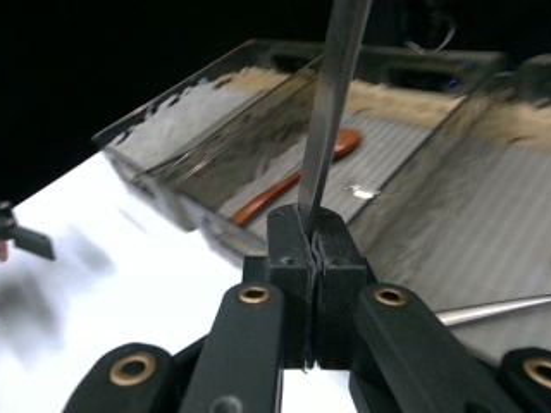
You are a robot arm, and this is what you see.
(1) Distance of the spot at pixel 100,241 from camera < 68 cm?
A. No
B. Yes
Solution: B
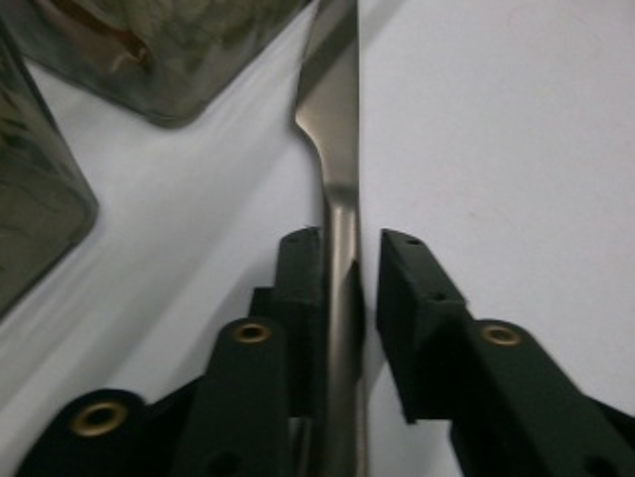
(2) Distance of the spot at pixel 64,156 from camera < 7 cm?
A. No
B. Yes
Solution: A
